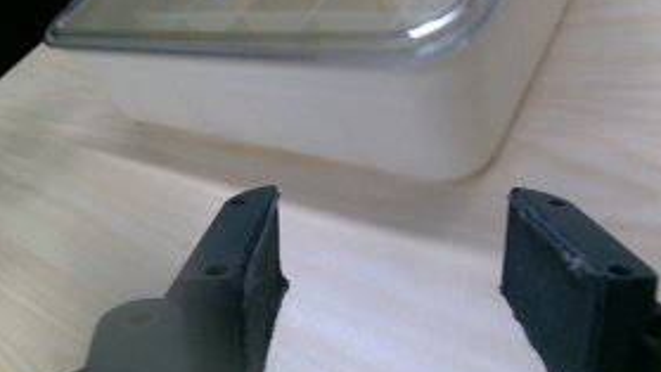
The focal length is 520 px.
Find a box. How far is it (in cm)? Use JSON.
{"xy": [356, 88], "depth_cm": 20.3}
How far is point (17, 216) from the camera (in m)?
0.36
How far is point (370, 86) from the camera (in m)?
0.20
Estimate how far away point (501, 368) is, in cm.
17.9
